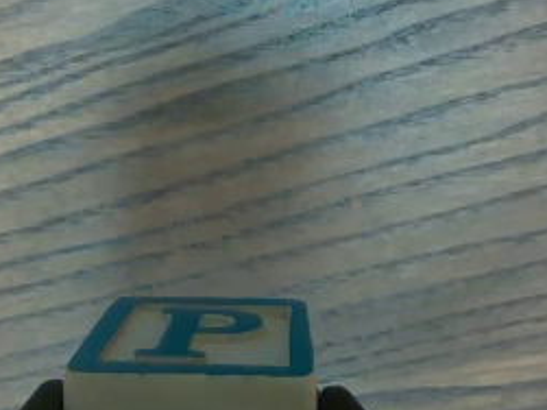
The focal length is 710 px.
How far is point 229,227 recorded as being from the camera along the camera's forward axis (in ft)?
0.58

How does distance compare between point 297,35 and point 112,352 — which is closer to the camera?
point 112,352

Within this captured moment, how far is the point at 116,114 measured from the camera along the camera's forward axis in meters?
0.17

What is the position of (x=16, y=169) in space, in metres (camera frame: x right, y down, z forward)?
(-0.065, -0.009, 0.173)

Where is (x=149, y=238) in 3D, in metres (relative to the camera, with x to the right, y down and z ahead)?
(-0.032, 0.008, 0.177)

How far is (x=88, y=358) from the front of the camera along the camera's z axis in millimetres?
85

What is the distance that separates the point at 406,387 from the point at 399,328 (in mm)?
16

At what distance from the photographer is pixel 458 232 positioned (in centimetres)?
18.0

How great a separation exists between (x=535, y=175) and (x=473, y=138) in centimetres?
1.8

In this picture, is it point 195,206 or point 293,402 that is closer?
point 293,402

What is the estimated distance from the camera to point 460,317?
183 mm

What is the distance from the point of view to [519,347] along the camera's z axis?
0.18m

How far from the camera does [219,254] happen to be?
179 mm

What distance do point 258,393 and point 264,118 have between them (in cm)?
10.3

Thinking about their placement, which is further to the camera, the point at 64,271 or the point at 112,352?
the point at 64,271

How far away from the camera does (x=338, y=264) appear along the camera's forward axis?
18.0 centimetres

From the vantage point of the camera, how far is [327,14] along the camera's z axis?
0.560 feet

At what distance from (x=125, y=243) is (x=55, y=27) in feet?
0.18

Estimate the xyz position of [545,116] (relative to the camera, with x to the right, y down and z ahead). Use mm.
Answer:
(66, -22, 176)

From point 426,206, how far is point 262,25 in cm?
6.0

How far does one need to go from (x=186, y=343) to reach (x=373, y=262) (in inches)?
3.80
